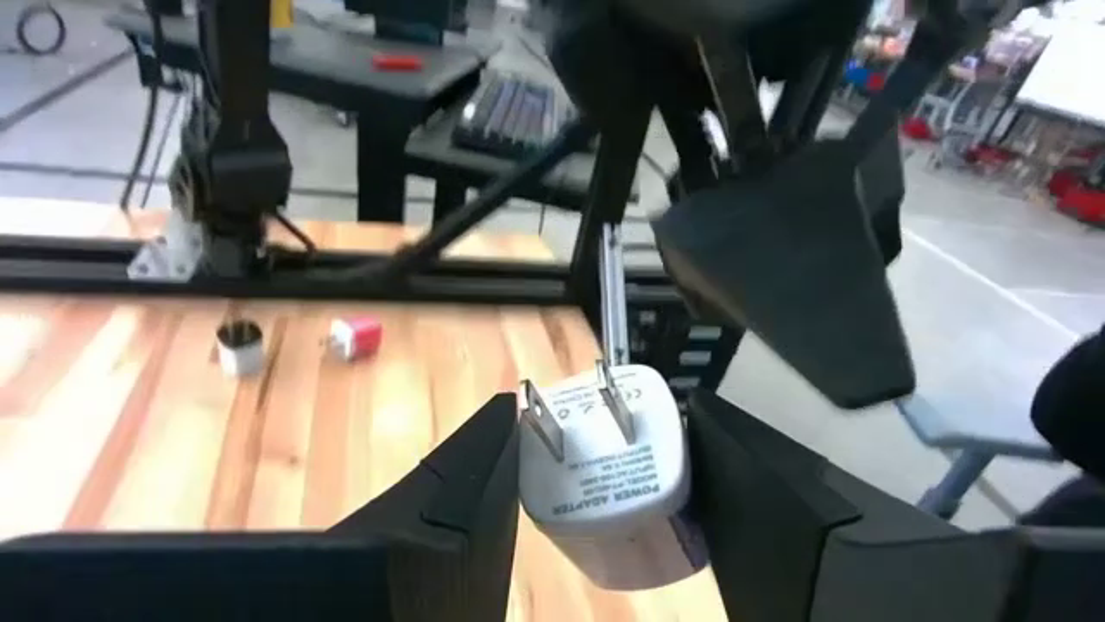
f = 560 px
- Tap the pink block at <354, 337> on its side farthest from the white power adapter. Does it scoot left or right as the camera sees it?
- right
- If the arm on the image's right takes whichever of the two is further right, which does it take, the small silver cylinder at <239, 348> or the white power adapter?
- the white power adapter
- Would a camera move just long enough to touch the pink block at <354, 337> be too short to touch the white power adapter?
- no
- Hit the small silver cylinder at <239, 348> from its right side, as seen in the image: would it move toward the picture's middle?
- no
